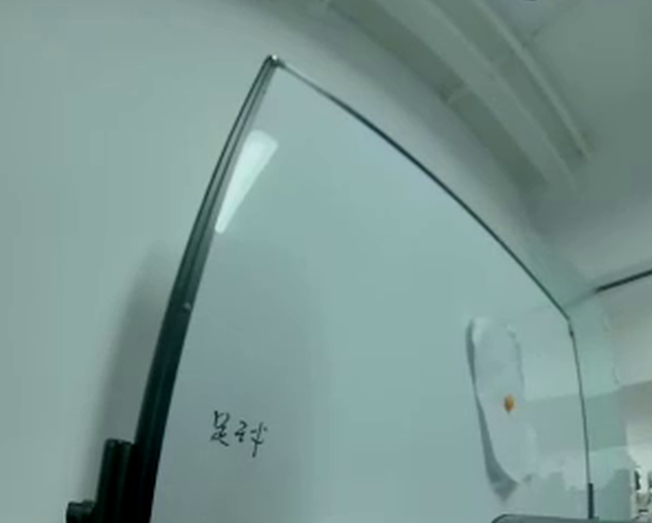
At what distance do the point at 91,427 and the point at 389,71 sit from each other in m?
2.165

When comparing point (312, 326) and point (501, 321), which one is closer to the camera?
point (312, 326)

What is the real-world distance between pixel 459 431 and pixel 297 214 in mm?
368

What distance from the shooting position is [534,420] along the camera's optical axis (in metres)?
0.575

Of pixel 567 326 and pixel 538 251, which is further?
pixel 538 251

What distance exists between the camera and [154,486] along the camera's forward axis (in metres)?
0.179

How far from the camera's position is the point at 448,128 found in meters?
2.088

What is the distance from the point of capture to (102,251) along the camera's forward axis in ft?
1.763

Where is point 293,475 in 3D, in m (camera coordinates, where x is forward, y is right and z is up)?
(0.244, -0.029, -0.183)

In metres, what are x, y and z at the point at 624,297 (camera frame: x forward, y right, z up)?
(1.825, 2.001, -0.093)

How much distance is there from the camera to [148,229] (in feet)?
2.003

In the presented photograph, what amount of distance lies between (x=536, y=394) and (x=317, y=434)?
0.609m

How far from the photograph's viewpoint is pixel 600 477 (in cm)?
82.0

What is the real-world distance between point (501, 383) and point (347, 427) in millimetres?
373

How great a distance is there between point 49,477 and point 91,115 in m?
0.723

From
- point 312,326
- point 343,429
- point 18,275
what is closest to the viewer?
point 343,429

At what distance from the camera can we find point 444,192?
2.308 ft

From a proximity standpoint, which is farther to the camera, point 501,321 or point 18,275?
point 501,321

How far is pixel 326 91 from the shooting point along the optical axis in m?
0.587

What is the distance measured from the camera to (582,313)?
62.97 inches

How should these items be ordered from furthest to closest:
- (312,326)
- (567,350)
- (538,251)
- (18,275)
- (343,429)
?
(538,251), (567,350), (18,275), (312,326), (343,429)

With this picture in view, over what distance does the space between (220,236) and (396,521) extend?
35.5 cm

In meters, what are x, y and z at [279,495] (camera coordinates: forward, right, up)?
(0.228, -0.040, -0.193)
